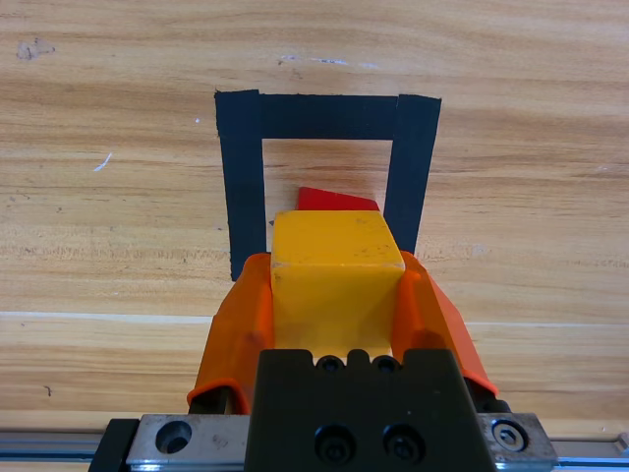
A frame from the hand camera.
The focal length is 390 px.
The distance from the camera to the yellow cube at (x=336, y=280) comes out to 4.8 inches.
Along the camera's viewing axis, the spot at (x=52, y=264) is 8.5 inches out.
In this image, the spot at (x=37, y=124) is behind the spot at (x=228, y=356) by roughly 3.4 inches.
